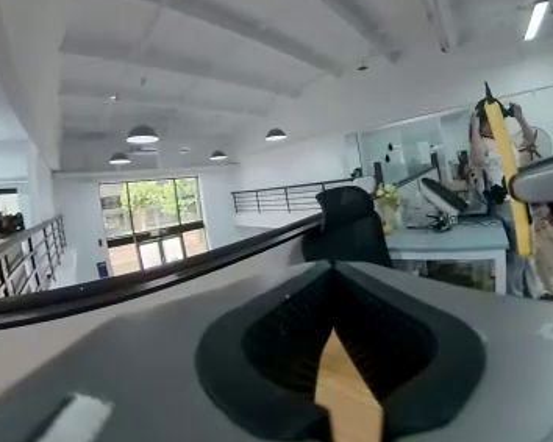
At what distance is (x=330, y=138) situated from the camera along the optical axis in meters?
5.705

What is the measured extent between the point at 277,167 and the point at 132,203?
14.313 feet

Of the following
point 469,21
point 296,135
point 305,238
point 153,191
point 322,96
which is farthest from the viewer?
point 153,191

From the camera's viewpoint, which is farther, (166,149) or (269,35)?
(166,149)

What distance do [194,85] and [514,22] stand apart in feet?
22.403

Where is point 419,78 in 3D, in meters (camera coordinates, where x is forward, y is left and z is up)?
(3.767, -3.004, 2.966)

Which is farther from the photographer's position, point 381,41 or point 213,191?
point 213,191

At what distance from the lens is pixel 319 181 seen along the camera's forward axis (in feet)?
20.289

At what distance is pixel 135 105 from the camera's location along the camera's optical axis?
507.2 centimetres

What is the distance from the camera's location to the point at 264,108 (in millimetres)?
6657

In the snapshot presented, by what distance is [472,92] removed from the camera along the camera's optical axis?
3.124 metres

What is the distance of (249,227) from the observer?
7.810 metres

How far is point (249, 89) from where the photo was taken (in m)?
5.265

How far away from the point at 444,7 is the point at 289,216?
238.57 inches

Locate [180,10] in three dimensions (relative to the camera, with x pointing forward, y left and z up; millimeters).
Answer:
(2350, 1487, 2637)

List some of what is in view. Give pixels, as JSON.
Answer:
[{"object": "knife", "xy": [508, 158]}]

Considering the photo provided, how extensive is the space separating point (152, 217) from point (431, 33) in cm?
862.2

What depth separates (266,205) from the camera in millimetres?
7162
